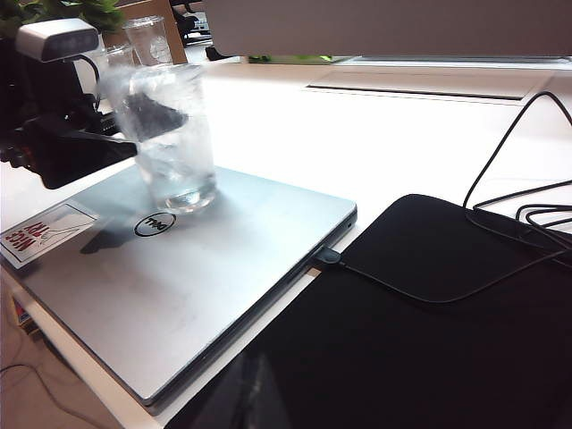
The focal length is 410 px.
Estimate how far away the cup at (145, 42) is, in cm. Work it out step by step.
True span ≈ 7.6 cm
Edges: (132, 45), (166, 38)
Span in pixels = sqrt((166 - 132)^2 + (45 - 38)^2) = 35 px
Depth = focal length * true span / span in pixels = 410 * 7.6 / 35 = 89.0 cm
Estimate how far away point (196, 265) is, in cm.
32.7
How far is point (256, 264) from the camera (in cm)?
31.3
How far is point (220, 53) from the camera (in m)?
1.08
